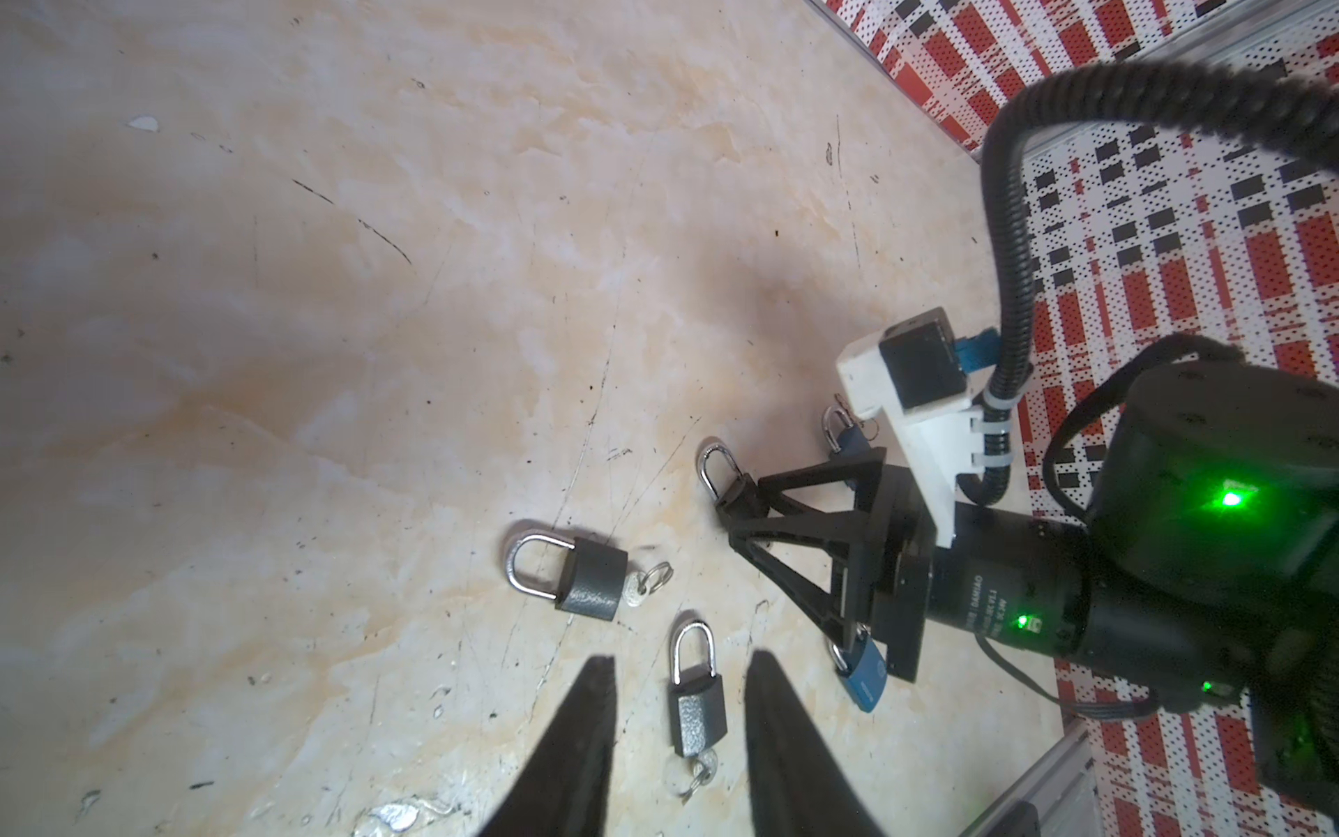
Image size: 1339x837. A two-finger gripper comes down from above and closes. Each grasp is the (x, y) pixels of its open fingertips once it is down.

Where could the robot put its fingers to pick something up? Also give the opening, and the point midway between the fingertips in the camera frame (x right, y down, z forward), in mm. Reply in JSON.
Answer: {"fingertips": [[545, 635], [576, 512]], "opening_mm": 53, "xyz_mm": [-56, 70, 224]}

